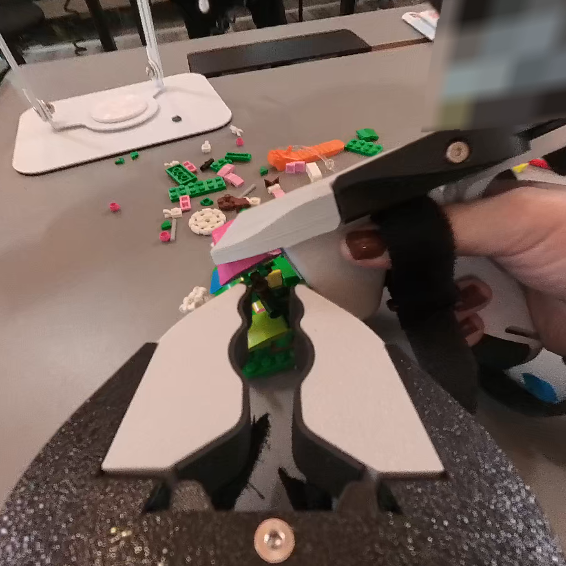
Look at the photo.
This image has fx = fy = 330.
### I wonder if the surface at x=312, y=266 is further away from the camera than the surface at x=495, y=425.
nope

### How far are the surface at x=210, y=41 and the surface at x=354, y=383 from each other? Write numbers in words.
twenty-five inches

### Need to know the nearer one: the surface at x=354, y=383 or the surface at x=263, y=333.
the surface at x=354, y=383

### Between the surface at x=495, y=425 and the surface at x=341, y=290, what's the distance? Write numbers in words.
four inches

